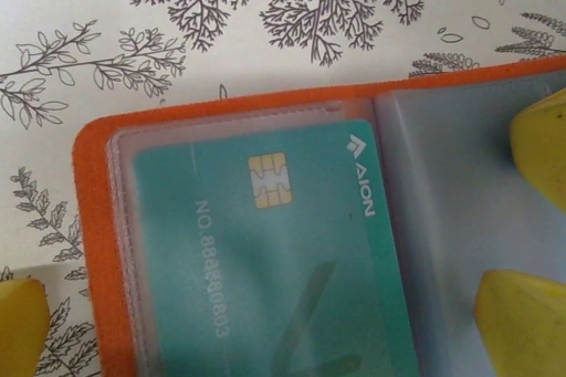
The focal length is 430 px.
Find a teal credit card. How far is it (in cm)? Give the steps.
Location: (279, 306)
Edge pixels: (151, 295), (396, 260)
Size in pixels = sqrt((396 - 151)^2 + (295 - 260)^2) = 247 px
Real size: about 5.4 cm
Distance = focal length * real size / size in pixels = 430 * 5.4 / 247 = 9.4 cm
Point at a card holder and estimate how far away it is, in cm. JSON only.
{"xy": [441, 126], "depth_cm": 10.3}
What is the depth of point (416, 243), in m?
0.101
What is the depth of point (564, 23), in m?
0.123
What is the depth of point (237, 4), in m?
0.113
